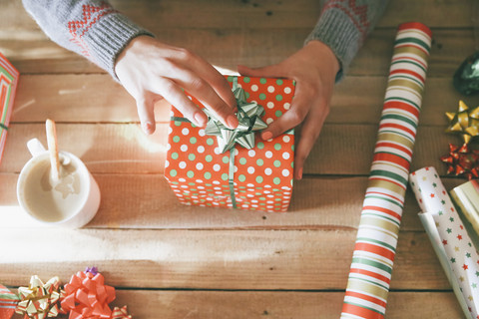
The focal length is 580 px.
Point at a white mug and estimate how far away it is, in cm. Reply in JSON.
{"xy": [58, 193], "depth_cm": 74.8}
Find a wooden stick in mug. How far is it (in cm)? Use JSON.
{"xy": [53, 149], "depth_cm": 73.0}
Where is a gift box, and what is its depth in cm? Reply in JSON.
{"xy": [239, 161], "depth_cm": 67.4}
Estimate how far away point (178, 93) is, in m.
0.67
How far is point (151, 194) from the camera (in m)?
0.80
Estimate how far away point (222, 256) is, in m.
0.77
